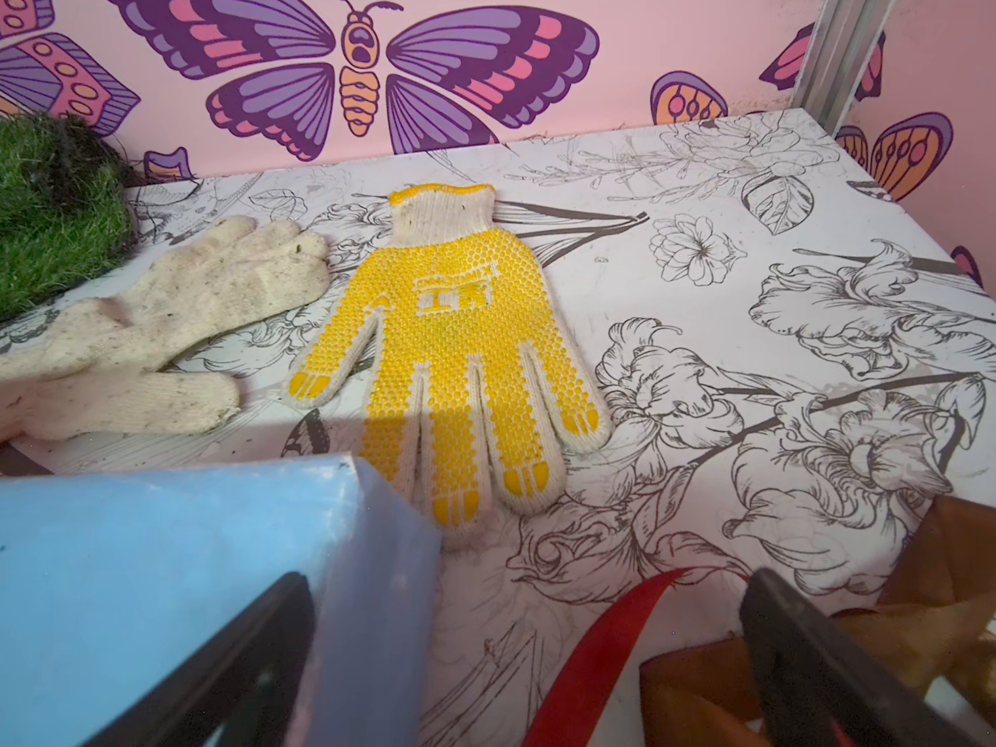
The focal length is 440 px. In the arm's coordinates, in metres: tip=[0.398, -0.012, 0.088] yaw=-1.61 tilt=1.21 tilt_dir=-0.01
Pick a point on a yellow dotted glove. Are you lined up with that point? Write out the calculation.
Yellow dotted glove: pixel (484, 385)
Where the gripper would land if lowered vertically: (545, 670)
Offset right in the picture: about -0.027 m
Offset up in the picture: about 0.109 m
Picture right, in the arm's axes = (cos(yaw), sin(yaw)) = (cos(-1.61), sin(-1.61)) = (-0.039, -0.999)
Picture up, in the arm's axes = (-sin(yaw), cos(yaw)) = (0.999, -0.039)
Move = offset right * picture right + offset up * picture up = -0.027 * (-0.039, -0.999) + 0.109 * (0.999, -0.039) = (0.110, 0.023) m
Target = tip + move = (0.398, -0.012) + (0.110, 0.023) = (0.508, 0.011) m
Length of the move = sqrt(0.110^2 + 0.023^2) = 0.112 m
Lined up (within 0.02 m)? 0.112 >= 0.02, so no
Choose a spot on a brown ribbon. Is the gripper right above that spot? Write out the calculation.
Brown ribbon: pixel (921, 630)
Where the gripper would land if lowered vertically: (545, 670)
Offset right in the picture: about 0.116 m
Offset up in the picture: about 0.006 m
Picture right, in the arm's axes = (cos(yaw), sin(yaw)) = (cos(-1.61), sin(-1.61)) = (-0.039, -0.999)
Picture up, in the arm's axes = (-sin(yaw), cos(yaw)) = (0.999, -0.039)
Move = offset right * picture right + offset up * picture up = 0.116 * (-0.039, -0.999) + 0.006 * (0.999, -0.039) = (0.001, -0.116) m
Target = tip + move = (0.398, -0.012) + (0.001, -0.116) = (0.399, -0.128) m
Length of the move = sqrt(0.001^2 + (-0.116)^2) = 0.116 m
Lined up (within 0.02 m)? 0.116 >= 0.02, so no
